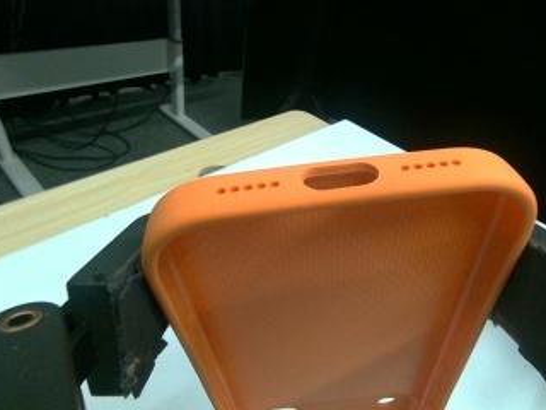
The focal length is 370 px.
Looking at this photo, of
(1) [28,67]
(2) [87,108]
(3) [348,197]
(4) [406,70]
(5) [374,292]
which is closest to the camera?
(3) [348,197]

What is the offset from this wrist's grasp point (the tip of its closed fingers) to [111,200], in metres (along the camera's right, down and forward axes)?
(-0.197, -0.011, 0.311)

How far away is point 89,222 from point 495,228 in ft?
1.192

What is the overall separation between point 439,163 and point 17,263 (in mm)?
350

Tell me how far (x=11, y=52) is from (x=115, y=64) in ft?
1.207

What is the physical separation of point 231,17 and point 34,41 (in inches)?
46.33

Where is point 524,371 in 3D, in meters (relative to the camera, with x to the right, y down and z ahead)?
(0.204, 0.135, 0.286)

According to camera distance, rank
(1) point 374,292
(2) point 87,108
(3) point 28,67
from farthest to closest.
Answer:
(2) point 87,108 → (3) point 28,67 → (1) point 374,292

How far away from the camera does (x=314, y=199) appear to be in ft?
0.200

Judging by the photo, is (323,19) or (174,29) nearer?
(323,19)

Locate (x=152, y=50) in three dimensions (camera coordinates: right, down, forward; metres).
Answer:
(-0.546, -0.705, 1.712)

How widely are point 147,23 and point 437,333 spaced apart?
6.625 ft

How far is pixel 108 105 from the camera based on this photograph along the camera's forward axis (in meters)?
1.955

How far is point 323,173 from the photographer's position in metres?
0.066

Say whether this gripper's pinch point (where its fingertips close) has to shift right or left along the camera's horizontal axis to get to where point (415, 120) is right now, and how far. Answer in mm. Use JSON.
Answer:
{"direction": "right", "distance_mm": 431}

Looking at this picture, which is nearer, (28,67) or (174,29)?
(28,67)

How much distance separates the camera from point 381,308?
3.58 inches

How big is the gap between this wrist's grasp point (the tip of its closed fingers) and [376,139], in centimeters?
49.0

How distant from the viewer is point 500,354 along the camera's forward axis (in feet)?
0.971

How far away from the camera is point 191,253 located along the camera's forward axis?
0.245ft

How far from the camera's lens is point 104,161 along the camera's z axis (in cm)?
158.4

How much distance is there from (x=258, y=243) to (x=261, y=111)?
173.3cm

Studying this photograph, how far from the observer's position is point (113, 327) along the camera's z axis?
0.216ft

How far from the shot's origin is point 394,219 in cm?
7.2

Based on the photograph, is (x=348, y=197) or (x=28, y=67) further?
(x=28, y=67)

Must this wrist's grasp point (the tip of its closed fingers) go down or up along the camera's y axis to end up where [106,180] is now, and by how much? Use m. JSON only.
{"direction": "up", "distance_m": 0.036}

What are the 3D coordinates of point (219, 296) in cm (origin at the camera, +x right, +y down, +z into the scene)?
(-1.2, 2.0, 8.3)
